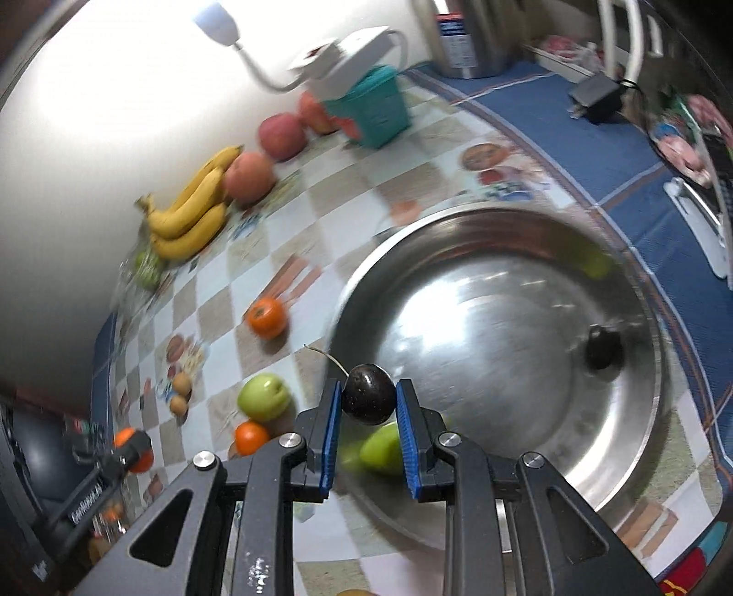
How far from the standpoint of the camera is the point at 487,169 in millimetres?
224

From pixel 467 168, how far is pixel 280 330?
236mm

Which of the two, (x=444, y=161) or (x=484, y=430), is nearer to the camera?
(x=484, y=430)

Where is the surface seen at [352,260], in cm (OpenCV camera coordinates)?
(-1.2, -5.0, 25.0)

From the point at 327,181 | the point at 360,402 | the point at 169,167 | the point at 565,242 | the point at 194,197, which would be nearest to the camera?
the point at 360,402

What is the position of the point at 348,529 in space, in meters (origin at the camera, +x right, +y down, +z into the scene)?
(-0.013, 0.166, 0.171)

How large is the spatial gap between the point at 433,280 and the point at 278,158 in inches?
12.33

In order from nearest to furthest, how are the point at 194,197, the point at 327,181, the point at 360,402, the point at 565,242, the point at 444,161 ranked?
1. the point at 360,402
2. the point at 565,242
3. the point at 444,161
4. the point at 327,181
5. the point at 194,197

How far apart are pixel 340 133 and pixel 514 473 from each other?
0.420 m

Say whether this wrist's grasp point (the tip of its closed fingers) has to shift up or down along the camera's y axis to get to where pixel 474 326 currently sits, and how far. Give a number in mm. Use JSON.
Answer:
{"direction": "up", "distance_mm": 29}

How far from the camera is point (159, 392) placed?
0.322 meters

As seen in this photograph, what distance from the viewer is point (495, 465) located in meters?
0.065

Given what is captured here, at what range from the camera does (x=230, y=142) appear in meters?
0.375

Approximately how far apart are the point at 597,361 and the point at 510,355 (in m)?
0.064

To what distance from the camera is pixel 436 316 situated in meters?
0.203

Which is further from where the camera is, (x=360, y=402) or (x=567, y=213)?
(x=567, y=213)

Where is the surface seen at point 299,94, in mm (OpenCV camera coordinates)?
(-107, -361, 346)

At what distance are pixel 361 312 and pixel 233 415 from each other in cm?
17.3

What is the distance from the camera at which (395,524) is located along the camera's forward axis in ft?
0.441

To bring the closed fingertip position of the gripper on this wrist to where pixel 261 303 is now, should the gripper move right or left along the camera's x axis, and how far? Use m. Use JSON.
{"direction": "left", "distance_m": 0.094}

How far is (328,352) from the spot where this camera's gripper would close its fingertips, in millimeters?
68

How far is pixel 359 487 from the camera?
0.153m

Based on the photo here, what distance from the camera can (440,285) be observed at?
208 millimetres

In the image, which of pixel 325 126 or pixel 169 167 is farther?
pixel 169 167

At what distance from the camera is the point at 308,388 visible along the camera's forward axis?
227 millimetres

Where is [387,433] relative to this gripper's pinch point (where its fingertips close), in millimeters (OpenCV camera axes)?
(13, 36, 34)

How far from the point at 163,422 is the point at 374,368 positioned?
1.183 ft
